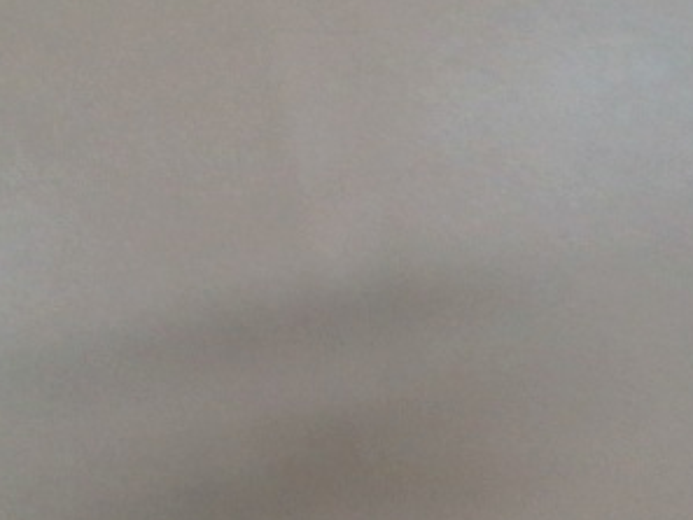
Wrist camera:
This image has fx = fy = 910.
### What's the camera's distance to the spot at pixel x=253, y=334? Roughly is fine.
20 inches

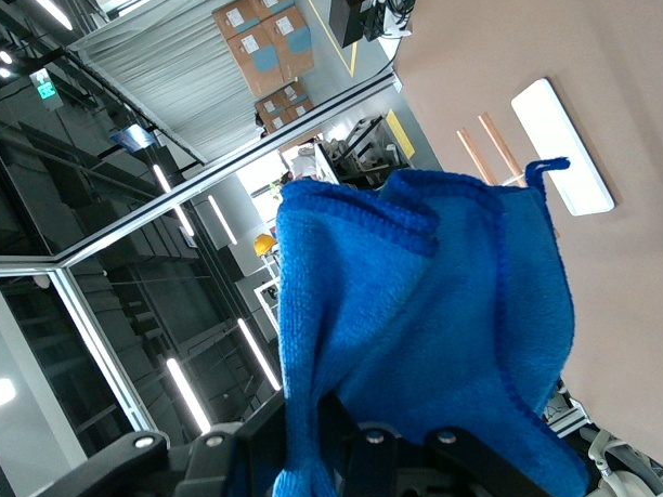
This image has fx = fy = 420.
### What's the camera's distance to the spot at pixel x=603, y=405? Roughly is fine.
42 inches

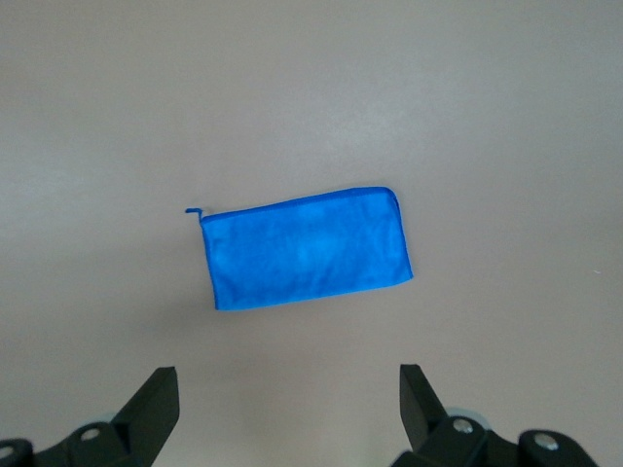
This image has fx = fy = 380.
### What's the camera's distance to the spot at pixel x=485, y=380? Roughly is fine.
23 inches

